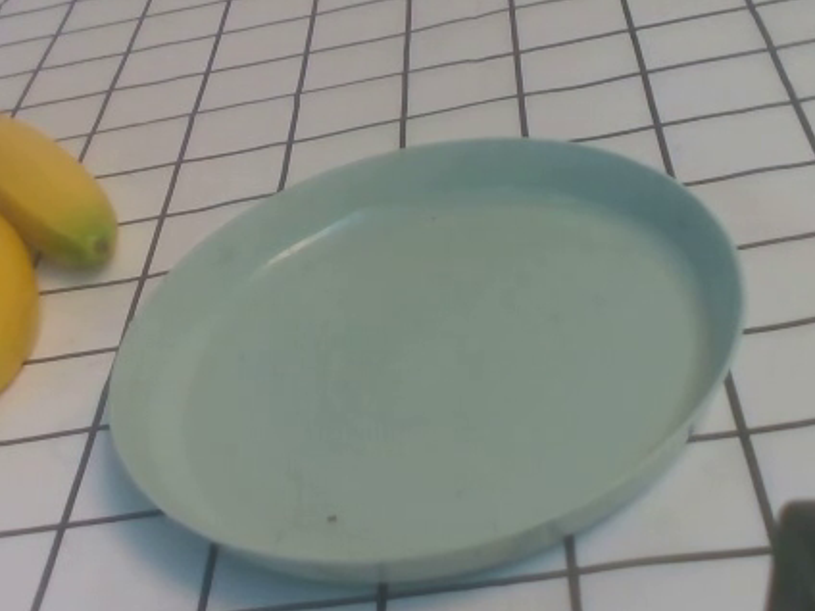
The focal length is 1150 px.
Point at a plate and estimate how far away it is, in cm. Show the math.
Pixel: (437, 354)
Edge pixels: (118, 448), (739, 278)
Span in the image = √((739 − 118)² + (448 − 278)²) = 644 px
Actual span ≈ 18.0 cm
Depth = focal length × actual span / span in the image = 1150 × 18.0 / 644 = 32.1 cm
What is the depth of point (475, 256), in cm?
37.5
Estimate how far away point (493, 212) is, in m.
0.392
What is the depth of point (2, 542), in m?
0.325
